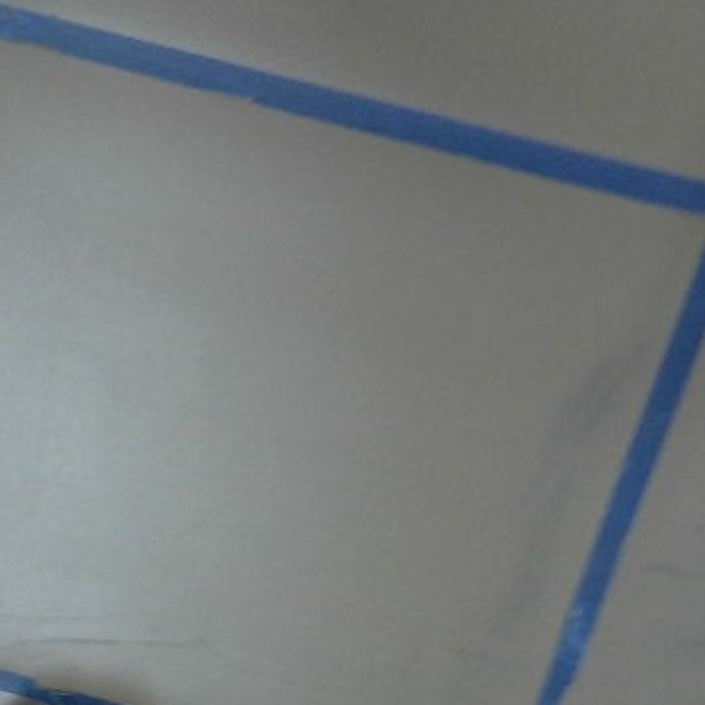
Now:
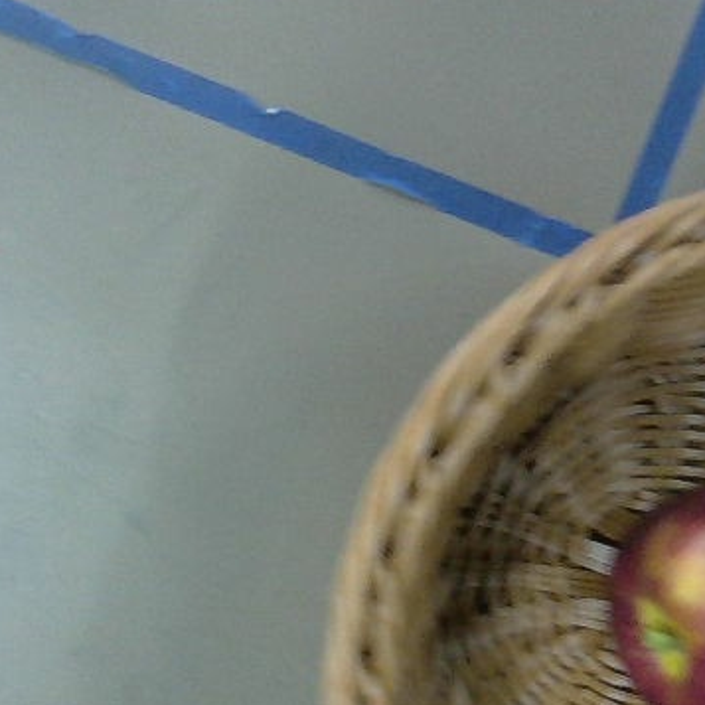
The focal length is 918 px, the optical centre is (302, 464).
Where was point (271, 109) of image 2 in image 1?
out of view
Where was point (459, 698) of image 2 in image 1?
out of view
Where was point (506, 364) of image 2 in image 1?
out of view
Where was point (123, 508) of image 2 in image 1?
out of view
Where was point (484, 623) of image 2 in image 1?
out of view
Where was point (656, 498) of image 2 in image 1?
out of view
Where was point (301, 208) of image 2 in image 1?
out of view
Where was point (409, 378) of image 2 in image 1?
out of view
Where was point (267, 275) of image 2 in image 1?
out of view
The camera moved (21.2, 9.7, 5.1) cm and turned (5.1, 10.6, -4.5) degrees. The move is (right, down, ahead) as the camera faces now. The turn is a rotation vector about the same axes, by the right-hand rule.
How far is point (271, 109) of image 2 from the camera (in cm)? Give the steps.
Match in image 1: out of view, so can't triangulate
Estimated depth ≈ 25.6 cm
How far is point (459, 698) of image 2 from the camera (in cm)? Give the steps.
Match in image 1: out of view, so can't triangulate
Estimated depth ≈ 27.7 cm
